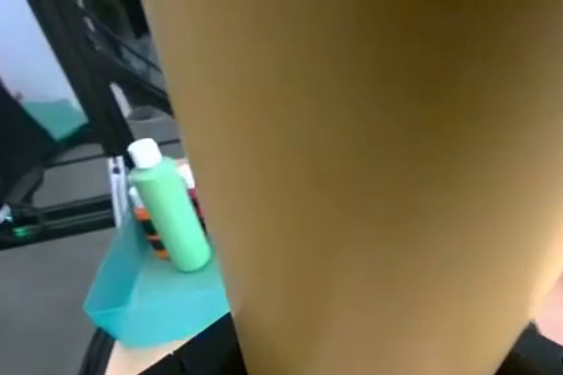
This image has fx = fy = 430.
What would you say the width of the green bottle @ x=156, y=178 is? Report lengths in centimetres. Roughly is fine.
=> 5 centimetres.
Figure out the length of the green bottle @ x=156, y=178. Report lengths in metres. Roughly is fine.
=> 0.17 metres.
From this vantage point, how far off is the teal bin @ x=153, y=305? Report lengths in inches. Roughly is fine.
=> 16 inches.
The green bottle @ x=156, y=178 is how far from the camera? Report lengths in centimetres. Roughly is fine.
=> 46 centimetres.
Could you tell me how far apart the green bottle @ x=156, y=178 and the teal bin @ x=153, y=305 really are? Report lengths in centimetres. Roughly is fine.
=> 14 centimetres.
